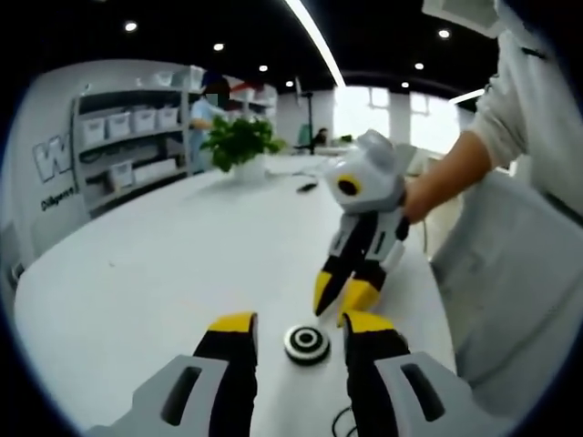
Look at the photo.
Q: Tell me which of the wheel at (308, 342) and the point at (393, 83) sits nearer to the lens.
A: The wheel at (308, 342) is the nearer one.
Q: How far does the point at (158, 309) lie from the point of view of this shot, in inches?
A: Approximately 7.6 in.
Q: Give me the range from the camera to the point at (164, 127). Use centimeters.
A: Looks like 163.9 cm.
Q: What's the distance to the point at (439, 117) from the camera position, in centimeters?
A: Maybe 359.8 cm.
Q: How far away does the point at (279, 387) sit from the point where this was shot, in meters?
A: About 0.125 m from the camera.
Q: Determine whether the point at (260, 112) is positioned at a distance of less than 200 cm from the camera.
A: No.
